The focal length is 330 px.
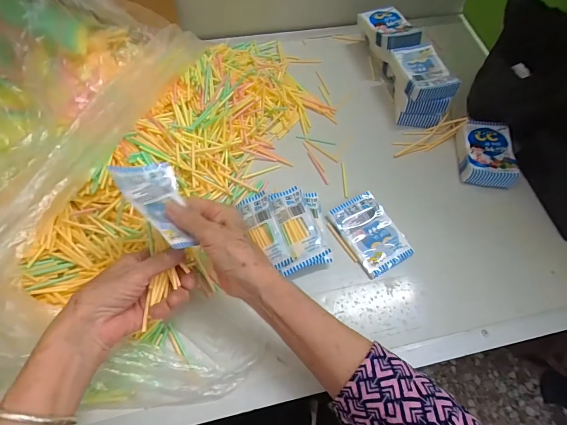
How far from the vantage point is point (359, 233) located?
448 mm

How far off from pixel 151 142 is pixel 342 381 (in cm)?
37.4

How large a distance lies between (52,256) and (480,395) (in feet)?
3.61

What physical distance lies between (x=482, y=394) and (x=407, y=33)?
972mm

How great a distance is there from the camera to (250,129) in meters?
0.52

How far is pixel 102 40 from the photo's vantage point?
1.532ft

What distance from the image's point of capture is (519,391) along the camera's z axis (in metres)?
0.94

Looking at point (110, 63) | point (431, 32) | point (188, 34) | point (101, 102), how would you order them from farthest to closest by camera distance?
point (431, 32)
point (188, 34)
point (110, 63)
point (101, 102)

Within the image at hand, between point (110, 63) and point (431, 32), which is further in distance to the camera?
point (431, 32)

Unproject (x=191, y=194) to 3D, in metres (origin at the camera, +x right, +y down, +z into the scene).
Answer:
(-0.125, -0.025, 0.456)

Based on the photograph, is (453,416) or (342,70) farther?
(342,70)

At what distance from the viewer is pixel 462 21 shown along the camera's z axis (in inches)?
27.61

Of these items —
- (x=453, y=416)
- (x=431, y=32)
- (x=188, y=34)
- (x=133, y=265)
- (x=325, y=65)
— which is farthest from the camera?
(x=431, y=32)

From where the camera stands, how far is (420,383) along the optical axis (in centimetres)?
28.6

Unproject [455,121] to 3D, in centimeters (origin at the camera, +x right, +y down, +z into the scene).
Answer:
(28.0, -14.8, 54.4)

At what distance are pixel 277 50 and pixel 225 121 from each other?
235 mm

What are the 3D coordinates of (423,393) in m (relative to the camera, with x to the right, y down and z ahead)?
(0.117, 0.152, 0.280)

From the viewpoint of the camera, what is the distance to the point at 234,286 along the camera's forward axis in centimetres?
31.5

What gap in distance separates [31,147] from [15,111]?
72mm

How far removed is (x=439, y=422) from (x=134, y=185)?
338 mm

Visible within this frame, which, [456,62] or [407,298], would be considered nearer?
[407,298]

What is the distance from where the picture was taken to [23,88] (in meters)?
0.38

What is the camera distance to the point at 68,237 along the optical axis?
0.41 m
